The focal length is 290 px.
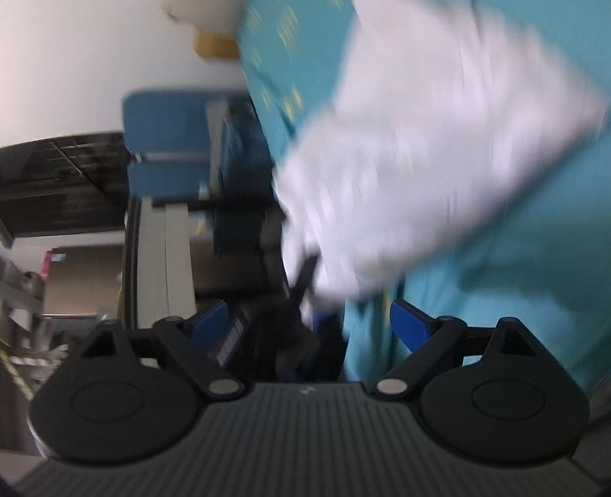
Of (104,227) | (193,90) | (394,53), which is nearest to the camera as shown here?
(394,53)

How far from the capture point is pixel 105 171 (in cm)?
143.7

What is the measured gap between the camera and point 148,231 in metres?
0.770

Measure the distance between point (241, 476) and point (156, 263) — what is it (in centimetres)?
80.5

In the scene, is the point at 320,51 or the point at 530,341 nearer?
the point at 530,341

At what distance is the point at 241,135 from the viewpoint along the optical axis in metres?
1.010

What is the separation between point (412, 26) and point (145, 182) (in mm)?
1650

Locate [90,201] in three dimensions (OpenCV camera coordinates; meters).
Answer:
(-1.504, -0.306, 1.579)

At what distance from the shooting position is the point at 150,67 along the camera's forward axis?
38.72 inches

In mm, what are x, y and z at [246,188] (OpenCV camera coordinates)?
(-253, -258, 1199)

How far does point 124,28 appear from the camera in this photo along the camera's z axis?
77.1 centimetres

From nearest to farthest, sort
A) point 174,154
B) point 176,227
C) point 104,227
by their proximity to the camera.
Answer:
point 176,227 → point 174,154 → point 104,227

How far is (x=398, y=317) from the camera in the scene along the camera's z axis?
0.408 feet

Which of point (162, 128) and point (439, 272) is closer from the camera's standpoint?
point (439, 272)

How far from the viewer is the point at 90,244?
5.885 ft

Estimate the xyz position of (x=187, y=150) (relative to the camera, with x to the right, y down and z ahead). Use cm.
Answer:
(-62.6, -51.4, 136.9)

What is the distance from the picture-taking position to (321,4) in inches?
13.08

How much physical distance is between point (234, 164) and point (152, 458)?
3.752ft

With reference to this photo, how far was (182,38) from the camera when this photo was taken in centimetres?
92.1

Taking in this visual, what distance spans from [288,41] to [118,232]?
2029 mm

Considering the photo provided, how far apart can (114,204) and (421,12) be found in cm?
207.6

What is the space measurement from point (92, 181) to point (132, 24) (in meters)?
1.057

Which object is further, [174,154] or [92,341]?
[174,154]
